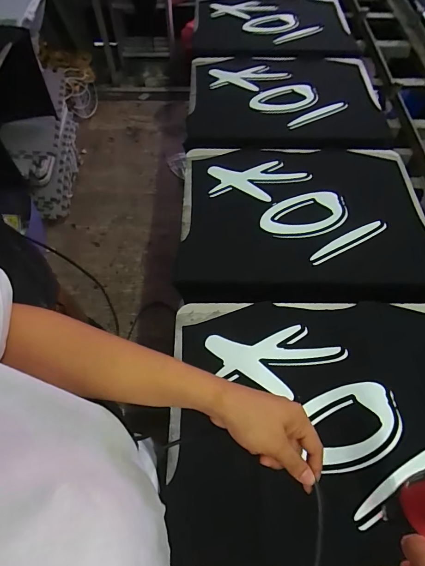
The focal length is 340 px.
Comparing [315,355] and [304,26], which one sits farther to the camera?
[304,26]

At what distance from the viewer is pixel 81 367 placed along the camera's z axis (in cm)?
34.1

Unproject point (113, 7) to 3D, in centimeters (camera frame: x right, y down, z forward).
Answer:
(-60.0, -167.2, 207.3)

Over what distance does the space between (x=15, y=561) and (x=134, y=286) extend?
4.648 feet

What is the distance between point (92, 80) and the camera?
2.019m

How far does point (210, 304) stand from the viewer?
667mm

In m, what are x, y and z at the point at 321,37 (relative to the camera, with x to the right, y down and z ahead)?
(0.366, -0.822, 1.146)

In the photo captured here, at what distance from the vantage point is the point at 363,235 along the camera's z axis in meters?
0.751

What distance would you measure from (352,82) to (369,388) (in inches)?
35.97

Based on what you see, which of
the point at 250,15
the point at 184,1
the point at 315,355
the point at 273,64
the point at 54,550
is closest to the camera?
the point at 54,550

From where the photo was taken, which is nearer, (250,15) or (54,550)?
(54,550)

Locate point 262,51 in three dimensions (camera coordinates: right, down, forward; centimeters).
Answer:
(16.1, -75.1, 110.7)

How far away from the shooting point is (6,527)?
0.609 feet

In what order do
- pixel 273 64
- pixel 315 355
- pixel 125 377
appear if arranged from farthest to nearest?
1. pixel 273 64
2. pixel 315 355
3. pixel 125 377

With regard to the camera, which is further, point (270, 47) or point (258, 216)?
point (270, 47)

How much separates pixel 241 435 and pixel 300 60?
3.801 ft

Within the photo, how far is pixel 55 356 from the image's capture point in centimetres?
33.6

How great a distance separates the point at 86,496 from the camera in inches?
9.64

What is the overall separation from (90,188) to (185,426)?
1.511 metres

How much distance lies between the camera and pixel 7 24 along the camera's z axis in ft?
3.897

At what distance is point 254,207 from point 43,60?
183.4 centimetres

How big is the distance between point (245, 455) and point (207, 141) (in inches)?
29.08

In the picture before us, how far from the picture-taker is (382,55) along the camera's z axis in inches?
47.56
